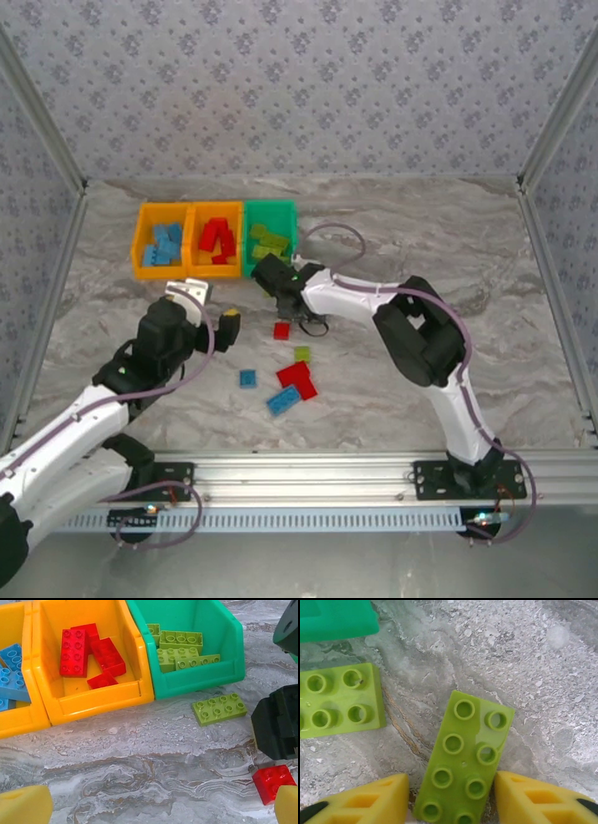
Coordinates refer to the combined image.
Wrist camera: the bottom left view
Euclidean distance to the red brick near <272, 782> from fingertips (meters): 0.181
Euclidean distance to the lime brick near <219, 709> from fingertips (meters): 0.213
